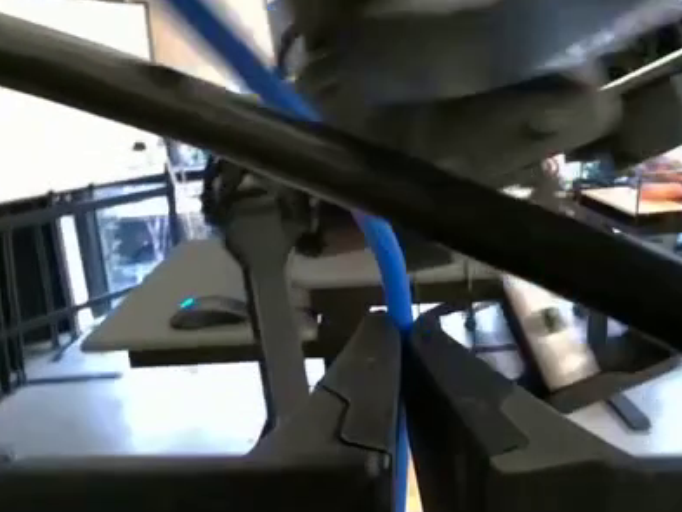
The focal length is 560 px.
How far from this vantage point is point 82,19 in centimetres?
256.5

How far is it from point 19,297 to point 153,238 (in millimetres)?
747

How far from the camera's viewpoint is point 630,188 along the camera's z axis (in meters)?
2.198

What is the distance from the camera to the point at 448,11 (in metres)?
0.106

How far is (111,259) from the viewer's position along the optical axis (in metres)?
3.115

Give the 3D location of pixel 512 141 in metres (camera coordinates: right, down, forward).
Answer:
(0.041, -0.028, 0.133)

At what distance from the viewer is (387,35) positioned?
0.105 m

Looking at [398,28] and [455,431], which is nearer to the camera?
[455,431]

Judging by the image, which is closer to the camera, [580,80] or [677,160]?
[580,80]

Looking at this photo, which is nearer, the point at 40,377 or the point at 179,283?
the point at 179,283

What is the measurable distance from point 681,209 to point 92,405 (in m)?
2.437

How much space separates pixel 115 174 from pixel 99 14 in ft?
2.530

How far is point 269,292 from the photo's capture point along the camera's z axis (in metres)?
0.512

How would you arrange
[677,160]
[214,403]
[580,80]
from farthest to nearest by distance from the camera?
[214,403]
[677,160]
[580,80]

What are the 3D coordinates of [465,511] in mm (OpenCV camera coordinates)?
(15, 30, 66)

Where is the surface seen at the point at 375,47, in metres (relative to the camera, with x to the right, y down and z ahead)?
(0.007, -0.040, 0.107)

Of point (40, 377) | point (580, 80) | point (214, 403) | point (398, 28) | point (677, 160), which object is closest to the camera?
point (398, 28)

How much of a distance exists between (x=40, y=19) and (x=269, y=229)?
249.3 cm

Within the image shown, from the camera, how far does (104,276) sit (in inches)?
122.16

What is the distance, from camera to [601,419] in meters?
2.161

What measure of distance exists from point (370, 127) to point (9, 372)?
2.982 metres

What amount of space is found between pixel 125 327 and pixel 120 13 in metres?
2.383

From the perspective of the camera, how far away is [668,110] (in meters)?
0.161
